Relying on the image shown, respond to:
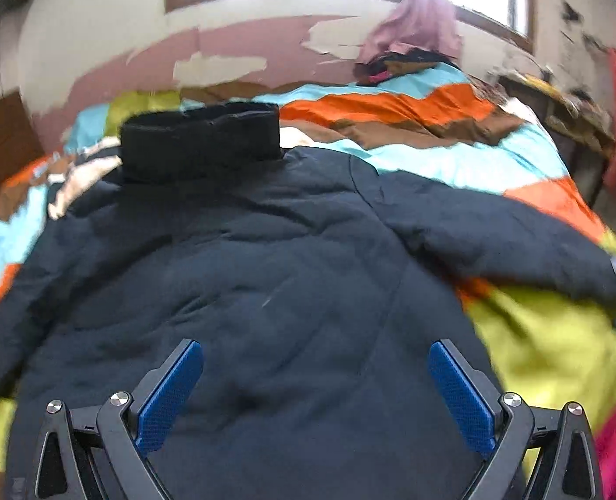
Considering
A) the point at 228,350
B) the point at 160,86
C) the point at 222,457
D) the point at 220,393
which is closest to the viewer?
the point at 222,457

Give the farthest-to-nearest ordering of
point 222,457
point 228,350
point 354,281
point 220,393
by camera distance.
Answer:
point 354,281 > point 228,350 > point 220,393 > point 222,457

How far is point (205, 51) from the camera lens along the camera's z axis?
0.781 metres

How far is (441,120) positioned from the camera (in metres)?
0.648

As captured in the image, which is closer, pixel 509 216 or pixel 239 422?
pixel 239 422

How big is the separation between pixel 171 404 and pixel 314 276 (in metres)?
0.193

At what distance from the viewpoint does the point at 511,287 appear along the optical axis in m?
0.220

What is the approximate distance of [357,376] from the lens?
175 millimetres

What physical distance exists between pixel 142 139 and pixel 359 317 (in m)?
0.359

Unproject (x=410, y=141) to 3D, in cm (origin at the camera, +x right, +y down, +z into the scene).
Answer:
(22.7, -24.7, 53.7)

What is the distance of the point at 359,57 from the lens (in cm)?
87.6

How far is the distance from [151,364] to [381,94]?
832mm

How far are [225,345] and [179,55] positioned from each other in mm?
1110

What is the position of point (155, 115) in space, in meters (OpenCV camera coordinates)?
(-0.217, -0.195, 0.301)

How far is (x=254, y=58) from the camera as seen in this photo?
841 millimetres

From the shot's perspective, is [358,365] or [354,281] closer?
[358,365]

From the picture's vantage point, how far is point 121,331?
0.221m

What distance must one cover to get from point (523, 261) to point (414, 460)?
22.4 cm

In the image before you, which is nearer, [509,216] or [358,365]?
[358,365]

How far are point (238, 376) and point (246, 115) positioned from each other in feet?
1.058

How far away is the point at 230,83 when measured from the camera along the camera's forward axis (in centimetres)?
82.3

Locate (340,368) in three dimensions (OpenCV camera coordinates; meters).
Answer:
(0.024, 0.088, 0.184)

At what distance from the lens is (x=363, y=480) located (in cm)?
10.6
